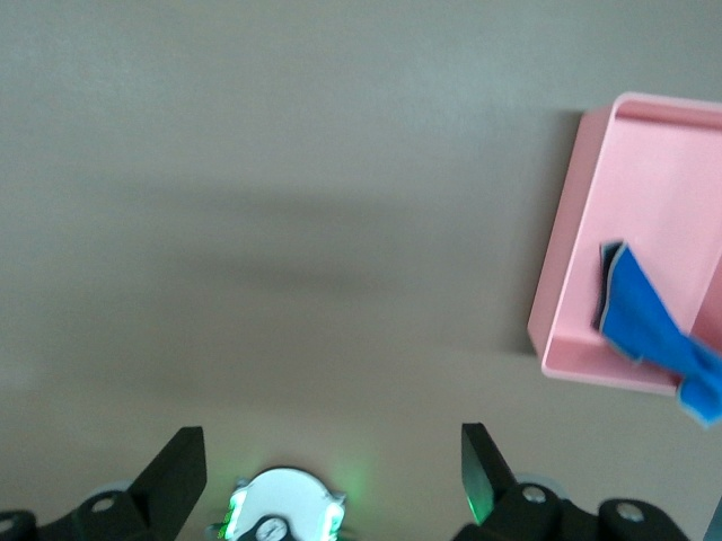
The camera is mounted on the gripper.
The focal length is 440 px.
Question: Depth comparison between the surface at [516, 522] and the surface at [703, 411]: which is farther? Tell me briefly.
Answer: The surface at [703, 411], I'd say.

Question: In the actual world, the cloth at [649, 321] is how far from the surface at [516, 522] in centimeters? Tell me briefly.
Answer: Best guess: 51 cm.

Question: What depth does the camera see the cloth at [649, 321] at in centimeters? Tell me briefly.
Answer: About 51 cm.

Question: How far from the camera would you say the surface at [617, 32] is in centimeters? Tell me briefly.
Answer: 51 cm, roughly.

